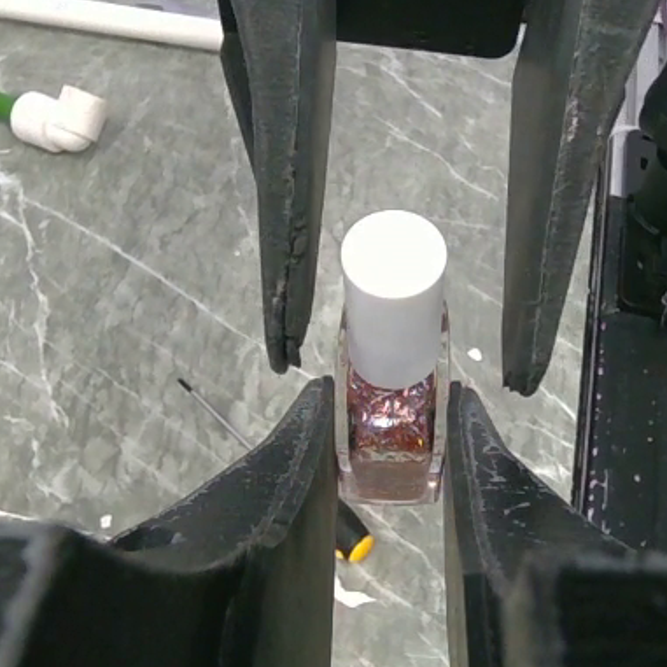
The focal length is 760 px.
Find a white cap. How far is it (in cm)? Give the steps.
Location: (394, 254)
Endpoints: (345, 300), (443, 300)
Apparent size = 443 - 345 = 98 px
Actual size ≈ 1.4 cm
Depth = focal length · actual size / apparent size = 760 · 1.4 / 98 = 10.9 cm
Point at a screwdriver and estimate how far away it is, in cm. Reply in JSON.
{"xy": [354, 540], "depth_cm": 40.0}
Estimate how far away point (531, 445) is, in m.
0.473
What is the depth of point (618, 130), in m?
0.670
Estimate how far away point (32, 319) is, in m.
0.482
